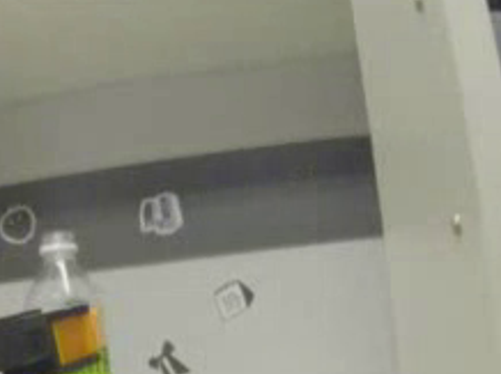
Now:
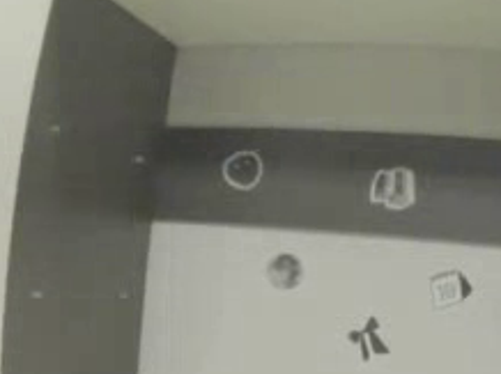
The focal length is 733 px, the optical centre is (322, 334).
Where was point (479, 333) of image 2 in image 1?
[268, 335]
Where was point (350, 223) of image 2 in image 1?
[128, 256]
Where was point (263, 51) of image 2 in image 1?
[13, 104]
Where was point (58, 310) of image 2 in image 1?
out of view
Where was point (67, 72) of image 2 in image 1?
out of view
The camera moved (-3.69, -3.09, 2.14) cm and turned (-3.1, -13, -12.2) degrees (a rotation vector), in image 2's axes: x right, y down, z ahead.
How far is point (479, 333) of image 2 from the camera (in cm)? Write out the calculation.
Same point in image 1: (268, 335)
Lens distortion: small
Without the rotation = (268, 335) rotated by (3.1, 13, 12.2) degrees = (439, 302)
Disparity in x = 439 - 479 = -40 px
Pixels from centre = 439 - 322 = 117 px
Depth = (focal length · move right - pixels from centre · move ahead) / disparity = (733 · (-3.69) - 117 · 2.14) / (-40) = (-2704.77 - 250.38) / (-40) = -2955.15 / (-40) = 73.9 cm
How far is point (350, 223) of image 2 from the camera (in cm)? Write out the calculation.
Same point in image 1: (128, 256)
Lens distortion: too large to triangulate
Depth ≈ 75.2 cm
